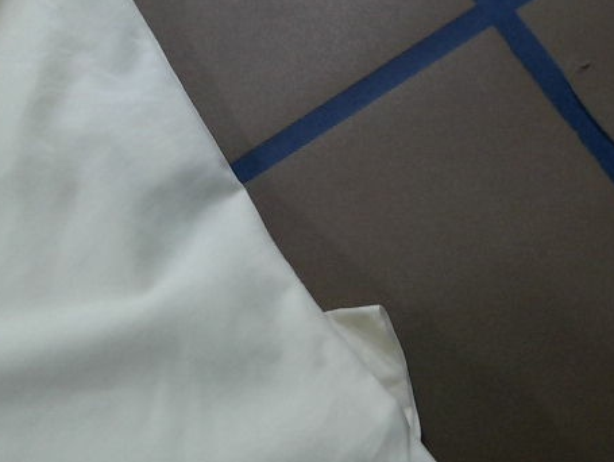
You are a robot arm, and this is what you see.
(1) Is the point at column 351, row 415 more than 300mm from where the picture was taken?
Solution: Nope.
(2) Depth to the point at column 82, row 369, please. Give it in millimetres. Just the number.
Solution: 226
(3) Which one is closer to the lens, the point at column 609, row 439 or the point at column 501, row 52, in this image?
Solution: point at column 609, row 439
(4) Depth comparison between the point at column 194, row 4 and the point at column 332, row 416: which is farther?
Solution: point at column 194, row 4
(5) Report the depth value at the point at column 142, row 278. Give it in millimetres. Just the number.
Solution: 229
